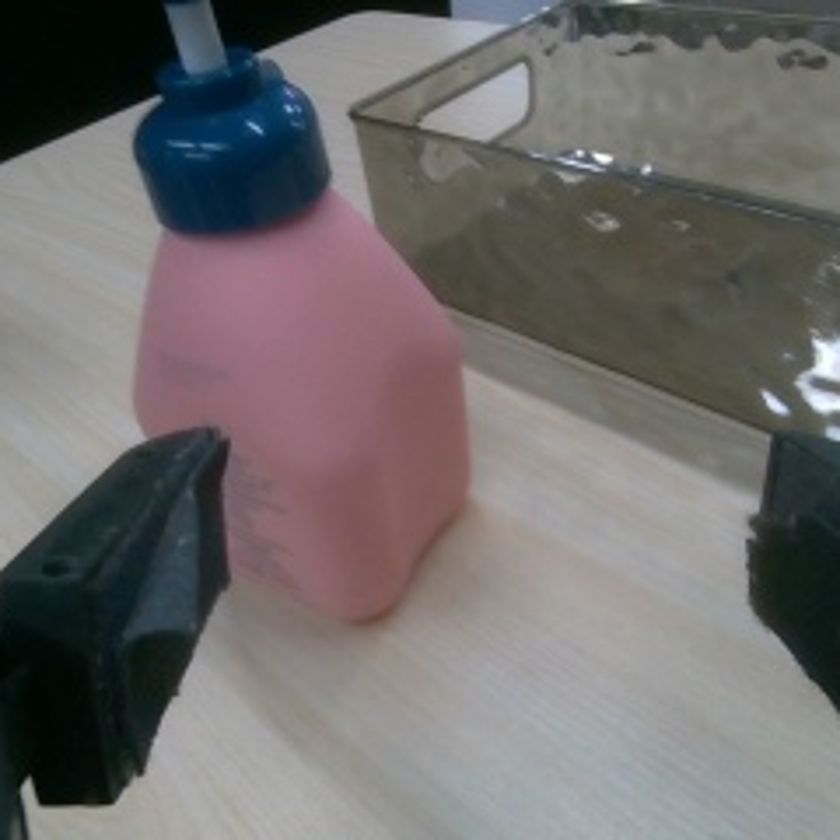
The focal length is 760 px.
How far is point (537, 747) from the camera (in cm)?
18.2
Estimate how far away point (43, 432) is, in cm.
29.6
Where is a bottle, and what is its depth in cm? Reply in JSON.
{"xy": [299, 351], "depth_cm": 16.1}
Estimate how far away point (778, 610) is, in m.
0.094
